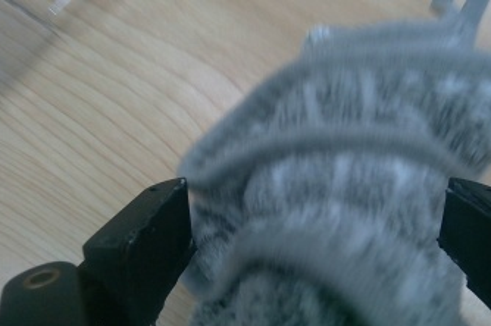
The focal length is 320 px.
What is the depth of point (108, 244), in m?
0.06
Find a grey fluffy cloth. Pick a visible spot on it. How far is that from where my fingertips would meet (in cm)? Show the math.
Where the fingertips would meet: pixel (312, 194), depth ≈ 11.2 cm
Grey fluffy cloth: pixel (384, 143), depth ≈ 12.4 cm
Forward = object depth - fingertip depth = 12.4 - 11.2 = 1.2 cm
Right of the fingertips ≈ 2.9 cm
Down from the fingertips ≈ -1.9 cm
Total distance = √(forward² + right² + down²) = √(1.2² + 2.9² + (-1.9)²) = 3.7 cm
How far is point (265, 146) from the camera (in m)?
0.13
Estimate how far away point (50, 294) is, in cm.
5.6
